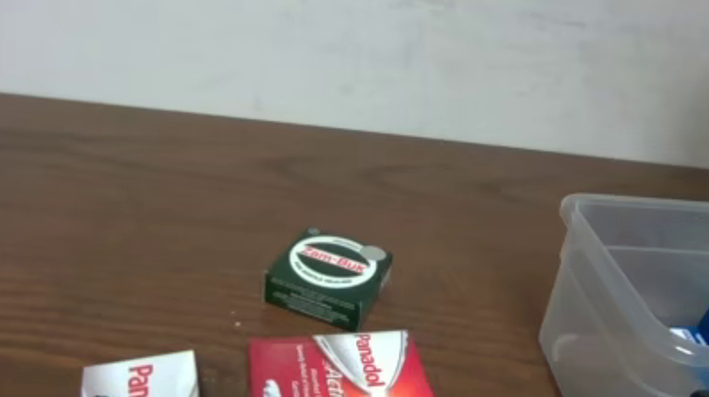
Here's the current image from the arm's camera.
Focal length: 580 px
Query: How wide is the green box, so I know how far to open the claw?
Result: About 68 millimeters
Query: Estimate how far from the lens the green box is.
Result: About 358 millimeters
